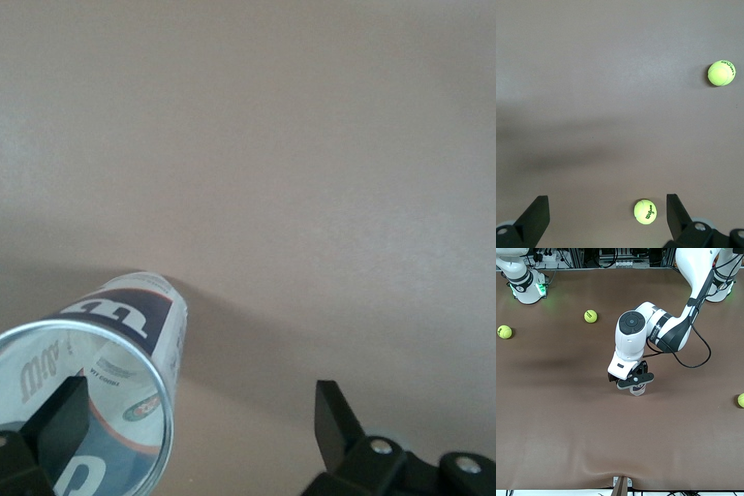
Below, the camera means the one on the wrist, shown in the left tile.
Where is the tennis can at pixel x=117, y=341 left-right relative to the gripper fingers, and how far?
29 millimeters left.
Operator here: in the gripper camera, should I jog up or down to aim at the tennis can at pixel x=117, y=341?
Up.
